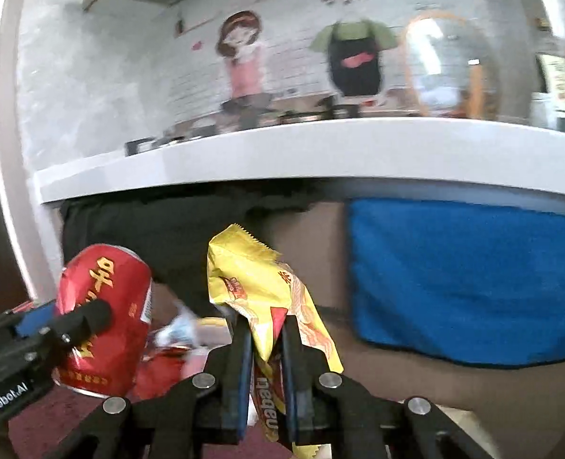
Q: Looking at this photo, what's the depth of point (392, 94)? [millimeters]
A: 718 millimeters from the camera.
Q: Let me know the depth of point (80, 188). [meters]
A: Somewhere near 0.524 meters.
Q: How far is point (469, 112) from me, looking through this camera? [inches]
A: Looks like 23.5 inches.
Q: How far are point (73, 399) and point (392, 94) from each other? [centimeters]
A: That's roughly 100.6 centimeters.
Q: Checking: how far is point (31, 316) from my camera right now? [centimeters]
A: I'd say 13.3 centimeters.
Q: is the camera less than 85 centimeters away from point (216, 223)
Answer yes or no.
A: yes
